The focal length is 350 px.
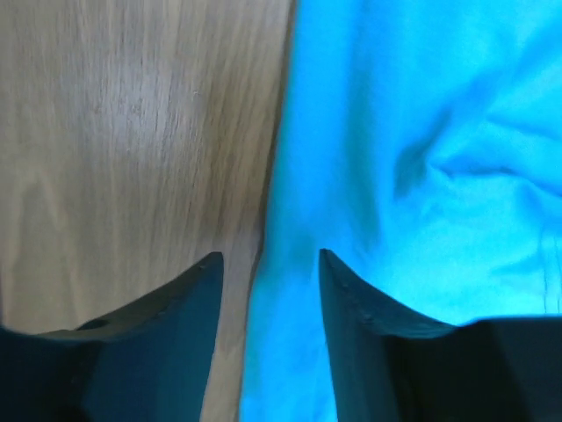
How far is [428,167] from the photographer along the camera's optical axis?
0.522 ft

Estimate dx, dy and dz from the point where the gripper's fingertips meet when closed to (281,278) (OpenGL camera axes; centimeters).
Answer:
(0.5, -1.4, -2.9)

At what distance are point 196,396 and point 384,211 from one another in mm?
113

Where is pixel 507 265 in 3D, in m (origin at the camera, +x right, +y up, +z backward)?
(0.122, -0.028, -0.187)

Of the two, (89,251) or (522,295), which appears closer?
(89,251)

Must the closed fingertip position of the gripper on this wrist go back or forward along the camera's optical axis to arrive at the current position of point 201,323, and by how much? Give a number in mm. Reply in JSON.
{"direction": "back", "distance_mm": 41}

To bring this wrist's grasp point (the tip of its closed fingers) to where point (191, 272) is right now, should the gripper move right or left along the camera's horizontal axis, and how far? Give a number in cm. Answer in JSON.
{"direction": "left", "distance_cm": 2.5}

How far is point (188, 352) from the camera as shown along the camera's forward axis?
0.308ft

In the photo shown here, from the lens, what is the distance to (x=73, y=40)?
125mm

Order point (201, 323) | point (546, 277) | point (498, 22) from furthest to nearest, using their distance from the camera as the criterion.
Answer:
point (546, 277) > point (498, 22) > point (201, 323)

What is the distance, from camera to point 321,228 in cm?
17.0

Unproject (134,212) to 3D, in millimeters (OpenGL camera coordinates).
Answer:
(-67, 1, -157)

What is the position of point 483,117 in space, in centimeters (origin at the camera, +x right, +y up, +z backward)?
(8.9, 4.3, -15.3)

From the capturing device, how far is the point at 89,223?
0.513 ft

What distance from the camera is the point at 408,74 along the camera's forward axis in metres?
0.14

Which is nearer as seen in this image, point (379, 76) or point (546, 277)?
point (379, 76)

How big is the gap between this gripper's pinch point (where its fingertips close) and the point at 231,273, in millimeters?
36

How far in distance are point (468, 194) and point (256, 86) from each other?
0.11 metres

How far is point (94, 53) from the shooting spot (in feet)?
0.42

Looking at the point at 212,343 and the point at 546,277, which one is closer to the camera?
the point at 212,343

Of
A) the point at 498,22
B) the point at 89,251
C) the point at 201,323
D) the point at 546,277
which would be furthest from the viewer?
the point at 546,277

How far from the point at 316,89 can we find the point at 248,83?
1.10 inches

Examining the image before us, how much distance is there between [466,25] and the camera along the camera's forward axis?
0.446 ft

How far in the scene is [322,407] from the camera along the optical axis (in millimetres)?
219

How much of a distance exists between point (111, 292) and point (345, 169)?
13.0 centimetres

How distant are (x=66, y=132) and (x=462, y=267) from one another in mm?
200

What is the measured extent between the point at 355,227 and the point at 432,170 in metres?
0.04
